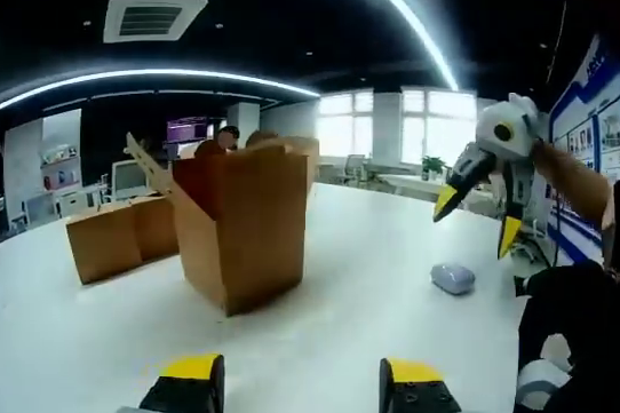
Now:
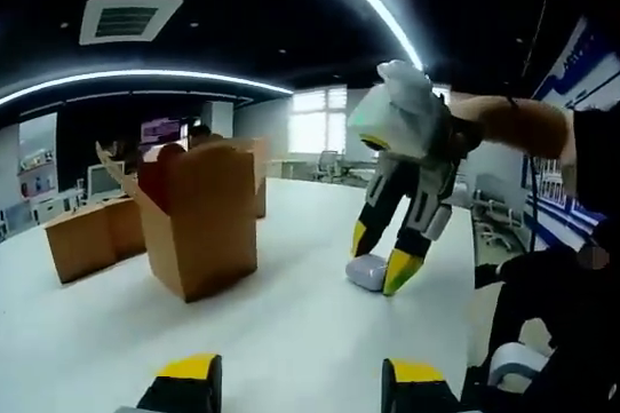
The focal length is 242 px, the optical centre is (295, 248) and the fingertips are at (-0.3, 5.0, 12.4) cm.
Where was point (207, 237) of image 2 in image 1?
[255, 244]
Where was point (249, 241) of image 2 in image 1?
[299, 250]
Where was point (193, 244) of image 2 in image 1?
[240, 251]
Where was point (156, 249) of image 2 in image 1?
[191, 253]
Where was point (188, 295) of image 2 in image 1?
[230, 305]
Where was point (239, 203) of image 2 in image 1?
[291, 208]
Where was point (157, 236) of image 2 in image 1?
[194, 239]
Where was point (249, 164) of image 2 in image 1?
[303, 167]
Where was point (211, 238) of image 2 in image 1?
[259, 245]
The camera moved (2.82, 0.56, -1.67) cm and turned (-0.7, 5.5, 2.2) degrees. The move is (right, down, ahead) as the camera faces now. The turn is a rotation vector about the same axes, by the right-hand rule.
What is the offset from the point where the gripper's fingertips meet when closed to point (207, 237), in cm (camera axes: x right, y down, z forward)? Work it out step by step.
Same point in image 1: (255, 244)
Lens distortion: too large to triangulate
Depth by eye ~ 21.0 cm
Right of the camera ~ -8.0 cm
Down from the camera ~ -1.1 cm
From the fingertips = (right, down, depth) - fingertips = (-8.0, -1.1, 21.0) - (-0.3, 5.0, 12.4) = (-7.7, -6.1, 8.6) cm
Would closing now pinch that exact spot? no
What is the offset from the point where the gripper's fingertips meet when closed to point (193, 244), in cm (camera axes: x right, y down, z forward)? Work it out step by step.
Same point in image 1: (240, 251)
Lens distortion: too large to triangulate
Depth by eye ~ 19.9 cm
Right of the camera ~ -8.9 cm
Down from the camera ~ -0.4 cm
From the fingertips = (right, down, depth) - fingertips = (-8.9, -0.4, 19.9) - (-0.3, 5.0, 12.4) = (-8.6, -5.4, 7.5) cm
Would closing now pinch that exact spot? no
